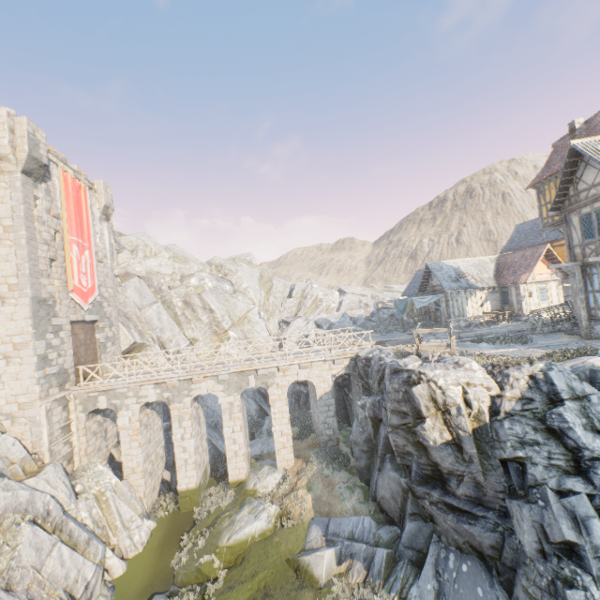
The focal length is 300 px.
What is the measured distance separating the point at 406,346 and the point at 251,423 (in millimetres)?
17280

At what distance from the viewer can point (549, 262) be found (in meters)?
26.3

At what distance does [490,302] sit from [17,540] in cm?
3418

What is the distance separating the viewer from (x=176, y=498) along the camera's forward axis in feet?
63.5

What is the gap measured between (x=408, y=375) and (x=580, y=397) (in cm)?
532

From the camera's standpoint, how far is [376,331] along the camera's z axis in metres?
30.7

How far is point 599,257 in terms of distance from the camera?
13562 millimetres

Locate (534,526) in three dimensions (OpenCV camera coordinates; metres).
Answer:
(6.63, 6.39, 8.47)

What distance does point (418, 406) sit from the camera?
11.7 m

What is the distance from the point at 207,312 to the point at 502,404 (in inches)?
1182

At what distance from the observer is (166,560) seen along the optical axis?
14781 mm

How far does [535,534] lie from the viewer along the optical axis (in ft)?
27.6

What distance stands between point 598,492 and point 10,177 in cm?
2672

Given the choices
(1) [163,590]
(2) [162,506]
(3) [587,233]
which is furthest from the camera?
(2) [162,506]

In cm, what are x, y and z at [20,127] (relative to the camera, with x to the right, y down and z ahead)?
(-1455, -894, 1559)

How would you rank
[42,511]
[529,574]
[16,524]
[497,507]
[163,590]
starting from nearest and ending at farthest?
1. [529,574]
2. [497,507]
3. [16,524]
4. [42,511]
5. [163,590]

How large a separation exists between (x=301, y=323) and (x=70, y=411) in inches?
965

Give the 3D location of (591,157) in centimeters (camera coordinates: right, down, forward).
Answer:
(1356, -666, 1398)

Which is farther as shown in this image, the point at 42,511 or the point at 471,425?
the point at 42,511

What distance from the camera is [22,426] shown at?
49.3ft

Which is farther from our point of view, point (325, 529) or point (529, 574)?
point (325, 529)

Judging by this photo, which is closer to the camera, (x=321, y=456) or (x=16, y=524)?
(x=16, y=524)

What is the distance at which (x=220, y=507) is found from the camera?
55.8 ft
